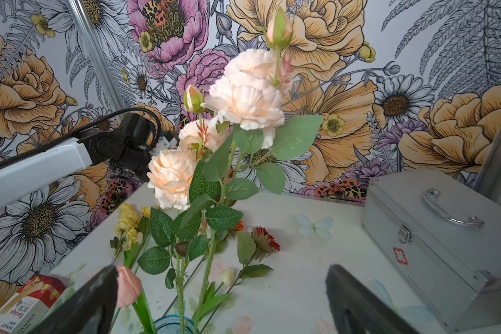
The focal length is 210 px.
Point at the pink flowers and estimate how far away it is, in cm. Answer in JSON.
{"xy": [247, 102], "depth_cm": 16.8}
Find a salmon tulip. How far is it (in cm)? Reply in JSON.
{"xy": [127, 286], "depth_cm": 25.3}
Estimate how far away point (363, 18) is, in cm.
48.6
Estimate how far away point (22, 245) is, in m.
0.662
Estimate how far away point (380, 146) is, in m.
0.604
